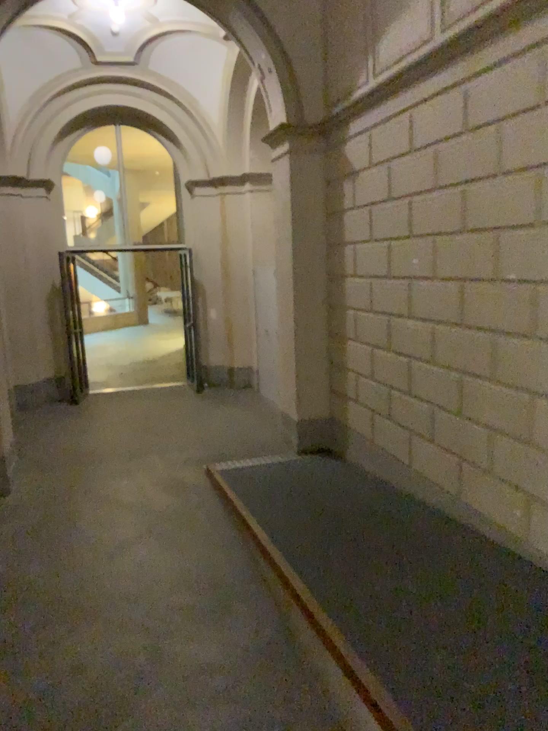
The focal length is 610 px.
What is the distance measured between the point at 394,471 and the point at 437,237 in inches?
74.2

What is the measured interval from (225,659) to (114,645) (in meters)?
0.60

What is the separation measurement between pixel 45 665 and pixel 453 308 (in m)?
2.98

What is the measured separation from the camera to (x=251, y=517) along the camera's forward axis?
13.3ft

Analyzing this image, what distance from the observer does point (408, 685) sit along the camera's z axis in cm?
225

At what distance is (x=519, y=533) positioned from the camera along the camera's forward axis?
3330mm

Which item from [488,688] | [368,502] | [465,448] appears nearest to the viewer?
[488,688]

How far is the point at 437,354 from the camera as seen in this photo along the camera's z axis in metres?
4.03

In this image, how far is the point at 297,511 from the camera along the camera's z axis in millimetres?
4262

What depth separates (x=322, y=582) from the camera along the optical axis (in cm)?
315

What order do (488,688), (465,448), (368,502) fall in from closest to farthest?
(488,688) → (465,448) → (368,502)

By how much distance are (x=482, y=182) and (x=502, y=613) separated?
222 cm

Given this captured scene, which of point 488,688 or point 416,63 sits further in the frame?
point 416,63

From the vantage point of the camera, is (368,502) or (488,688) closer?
(488,688)

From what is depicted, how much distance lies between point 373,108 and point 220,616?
3.65 metres

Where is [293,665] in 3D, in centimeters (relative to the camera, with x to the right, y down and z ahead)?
(9, 144, 291)

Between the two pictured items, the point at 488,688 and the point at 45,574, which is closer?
the point at 488,688

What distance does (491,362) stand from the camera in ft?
11.3

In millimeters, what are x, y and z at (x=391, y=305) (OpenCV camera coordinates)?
(880, -439, 4652)

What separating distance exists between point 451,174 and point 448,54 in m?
0.69

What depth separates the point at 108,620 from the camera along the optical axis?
335cm

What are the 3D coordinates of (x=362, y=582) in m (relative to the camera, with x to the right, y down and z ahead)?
(0.44, 1.11, 3.11)

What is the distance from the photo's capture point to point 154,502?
4914 mm
